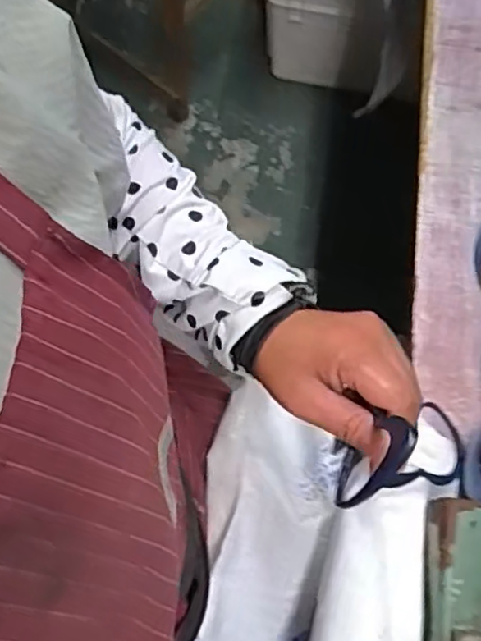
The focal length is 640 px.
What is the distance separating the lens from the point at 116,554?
0.925ft

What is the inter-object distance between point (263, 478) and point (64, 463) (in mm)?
283

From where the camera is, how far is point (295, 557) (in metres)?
0.516

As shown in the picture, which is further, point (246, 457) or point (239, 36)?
point (239, 36)

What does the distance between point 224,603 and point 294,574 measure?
0.060m

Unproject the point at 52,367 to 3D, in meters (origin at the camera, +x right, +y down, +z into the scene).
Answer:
(-0.074, 0.018, 0.256)

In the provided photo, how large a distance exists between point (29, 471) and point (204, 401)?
1.137 feet

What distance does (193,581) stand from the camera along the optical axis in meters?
0.438

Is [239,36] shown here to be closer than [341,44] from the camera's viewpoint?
No

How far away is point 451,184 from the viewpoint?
1.759 ft

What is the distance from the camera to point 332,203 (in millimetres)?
1465

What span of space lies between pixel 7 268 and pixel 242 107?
51.33 inches

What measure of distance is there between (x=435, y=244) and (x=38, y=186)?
0.349 metres

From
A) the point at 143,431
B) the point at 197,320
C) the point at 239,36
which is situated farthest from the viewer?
the point at 239,36

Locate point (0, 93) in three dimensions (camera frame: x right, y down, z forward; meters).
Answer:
(-0.089, -0.084, 0.241)

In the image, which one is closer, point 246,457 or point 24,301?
point 24,301

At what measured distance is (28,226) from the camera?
260 millimetres

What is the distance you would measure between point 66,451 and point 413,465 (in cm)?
26.7

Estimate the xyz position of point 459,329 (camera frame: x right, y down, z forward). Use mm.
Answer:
(170, 7, 496)

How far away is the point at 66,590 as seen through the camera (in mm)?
262

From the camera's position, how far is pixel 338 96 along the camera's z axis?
143.2 centimetres

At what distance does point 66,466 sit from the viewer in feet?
0.839

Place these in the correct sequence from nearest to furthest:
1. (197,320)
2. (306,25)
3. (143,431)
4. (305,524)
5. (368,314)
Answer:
(143,431)
(368,314)
(197,320)
(305,524)
(306,25)
